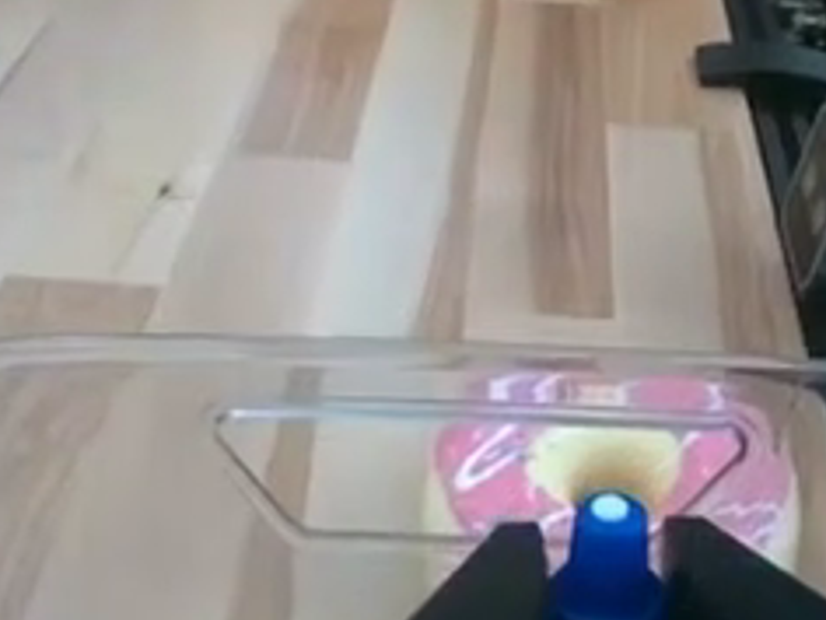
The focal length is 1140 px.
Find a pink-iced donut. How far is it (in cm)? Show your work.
Pixel: (512, 467)
Opposite edges: (435, 444), (791, 477)
Size in the image = sqrt((791 - 435)^2 + (477 - 444)^2) = 358 px
Actual size ≈ 7.8 cm
Distance = focal length * actual size / size in the image = 1140 * 7.8 / 358 = 24.8 cm
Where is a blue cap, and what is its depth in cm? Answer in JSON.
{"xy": [607, 590], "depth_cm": 10.1}
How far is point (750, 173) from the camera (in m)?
0.395
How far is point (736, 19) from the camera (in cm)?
49.1
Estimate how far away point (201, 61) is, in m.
0.434
